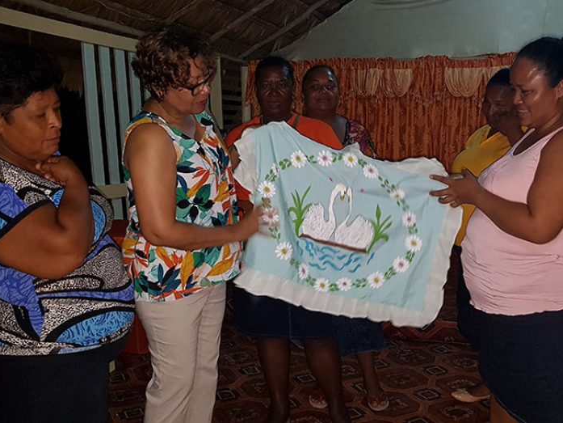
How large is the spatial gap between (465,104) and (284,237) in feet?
13.8

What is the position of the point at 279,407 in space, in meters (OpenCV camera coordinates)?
(-0.01, 0.86, 2.09)

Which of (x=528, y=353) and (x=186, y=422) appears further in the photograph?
(x=186, y=422)

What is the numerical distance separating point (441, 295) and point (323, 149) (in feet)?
2.15

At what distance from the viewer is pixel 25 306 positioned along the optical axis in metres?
1.09

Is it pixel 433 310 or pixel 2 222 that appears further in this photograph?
pixel 433 310

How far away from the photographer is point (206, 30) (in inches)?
169

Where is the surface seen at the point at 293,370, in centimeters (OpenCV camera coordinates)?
(7, 93, 278)

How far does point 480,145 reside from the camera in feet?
7.41

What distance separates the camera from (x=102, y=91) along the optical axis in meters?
3.38

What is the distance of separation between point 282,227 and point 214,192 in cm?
27

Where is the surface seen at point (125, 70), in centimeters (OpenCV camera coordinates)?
(-115, -104, 355)

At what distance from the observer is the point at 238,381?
2.68 metres

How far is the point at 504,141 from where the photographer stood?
2.15 meters

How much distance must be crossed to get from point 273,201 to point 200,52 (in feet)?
1.67

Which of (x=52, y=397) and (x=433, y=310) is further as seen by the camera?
(x=433, y=310)

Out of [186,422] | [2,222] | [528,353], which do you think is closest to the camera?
[2,222]

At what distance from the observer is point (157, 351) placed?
1.45 meters

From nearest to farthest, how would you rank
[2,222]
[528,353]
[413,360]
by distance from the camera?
[2,222]
[528,353]
[413,360]

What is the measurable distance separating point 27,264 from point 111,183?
8.51 ft

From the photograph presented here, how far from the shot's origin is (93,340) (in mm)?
1155

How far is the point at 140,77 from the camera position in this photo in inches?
55.1

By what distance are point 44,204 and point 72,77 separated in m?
2.41
